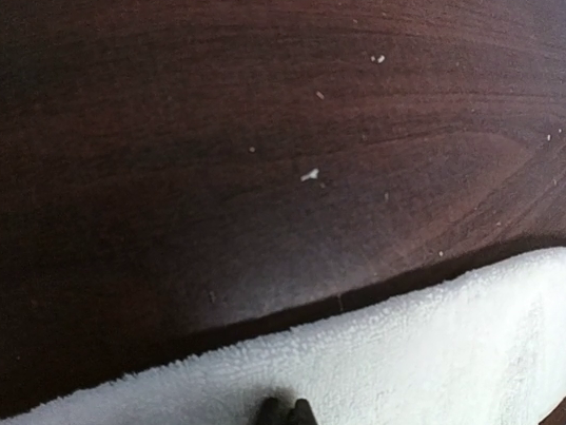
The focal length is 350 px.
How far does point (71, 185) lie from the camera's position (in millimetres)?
71

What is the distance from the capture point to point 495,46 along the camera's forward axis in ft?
0.448

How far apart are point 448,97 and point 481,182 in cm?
3.7

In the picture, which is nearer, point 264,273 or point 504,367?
point 264,273

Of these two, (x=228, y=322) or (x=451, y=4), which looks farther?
(x=451, y=4)

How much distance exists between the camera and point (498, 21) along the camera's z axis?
139 millimetres

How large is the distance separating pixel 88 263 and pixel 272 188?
0.049 m

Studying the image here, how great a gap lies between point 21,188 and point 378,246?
0.326 ft

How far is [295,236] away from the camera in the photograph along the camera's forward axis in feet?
0.311

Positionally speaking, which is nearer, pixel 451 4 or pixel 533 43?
pixel 451 4

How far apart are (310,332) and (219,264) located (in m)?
0.033

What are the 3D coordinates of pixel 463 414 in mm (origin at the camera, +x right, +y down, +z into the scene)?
(81, 90, 127)

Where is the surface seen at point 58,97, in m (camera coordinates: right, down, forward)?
(-0.052, -0.027, 0.069)

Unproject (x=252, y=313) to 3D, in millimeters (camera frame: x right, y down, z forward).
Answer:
(-8, 26, 90)

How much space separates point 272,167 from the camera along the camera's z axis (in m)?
0.092

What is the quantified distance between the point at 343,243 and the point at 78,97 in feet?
0.263

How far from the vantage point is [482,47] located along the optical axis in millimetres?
131

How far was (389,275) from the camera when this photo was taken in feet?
0.357

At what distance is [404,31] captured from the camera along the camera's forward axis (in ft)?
0.364

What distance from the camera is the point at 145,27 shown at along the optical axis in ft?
0.251

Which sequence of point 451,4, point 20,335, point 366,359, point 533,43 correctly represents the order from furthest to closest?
1. point 533,43
2. point 451,4
3. point 366,359
4. point 20,335

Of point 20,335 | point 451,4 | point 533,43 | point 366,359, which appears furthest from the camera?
point 533,43
